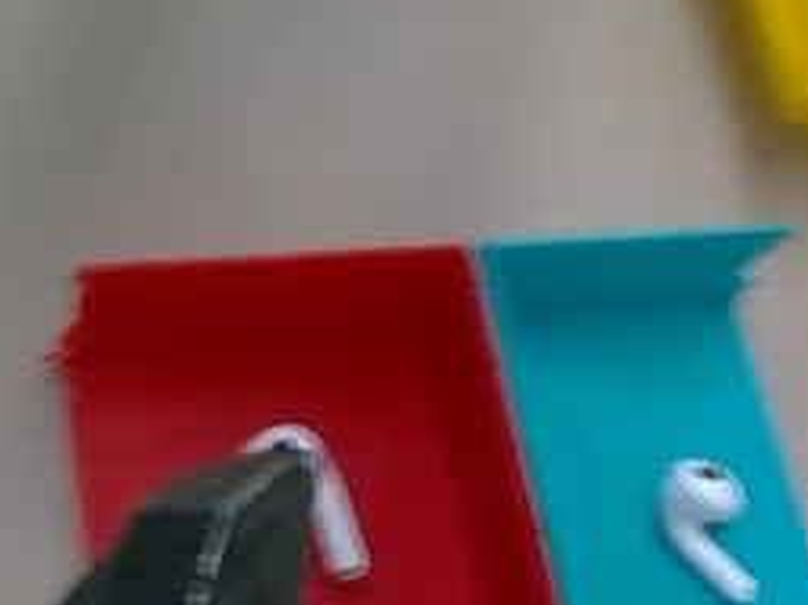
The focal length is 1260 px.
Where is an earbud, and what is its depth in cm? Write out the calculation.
Pixel: (701, 492)
Edges: (697, 461), (712, 584)
Apparent span = √((712 − 697)² + (584 − 461)²) = 124 px
Real span ≈ 2.4 cm
Distance = focal length × real span / apparent span = 1260 × 2.4 / 124 = 24.4 cm
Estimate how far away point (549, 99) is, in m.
0.281
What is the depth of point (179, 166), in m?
0.245
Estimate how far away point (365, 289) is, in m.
0.223
